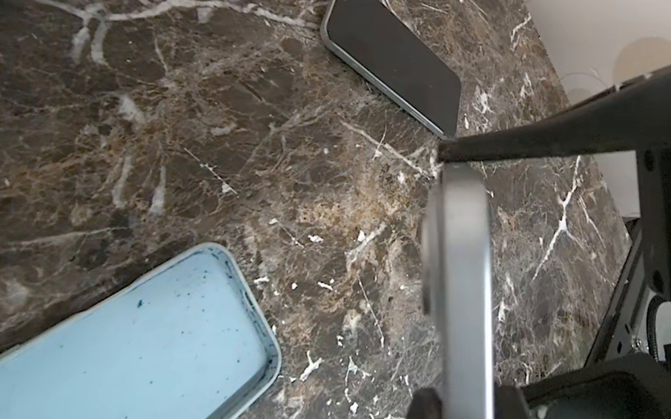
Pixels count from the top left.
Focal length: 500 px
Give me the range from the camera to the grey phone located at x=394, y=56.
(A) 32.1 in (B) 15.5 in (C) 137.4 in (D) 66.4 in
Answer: (B) 15.5 in
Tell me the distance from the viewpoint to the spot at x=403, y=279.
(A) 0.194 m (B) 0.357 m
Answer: (B) 0.357 m
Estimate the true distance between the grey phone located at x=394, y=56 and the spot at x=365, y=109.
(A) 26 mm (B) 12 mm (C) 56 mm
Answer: (C) 56 mm
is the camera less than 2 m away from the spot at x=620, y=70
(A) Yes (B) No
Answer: (A) Yes
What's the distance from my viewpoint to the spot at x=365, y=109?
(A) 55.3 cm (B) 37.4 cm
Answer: (B) 37.4 cm
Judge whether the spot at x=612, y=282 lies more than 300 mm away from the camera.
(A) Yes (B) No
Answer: (A) Yes
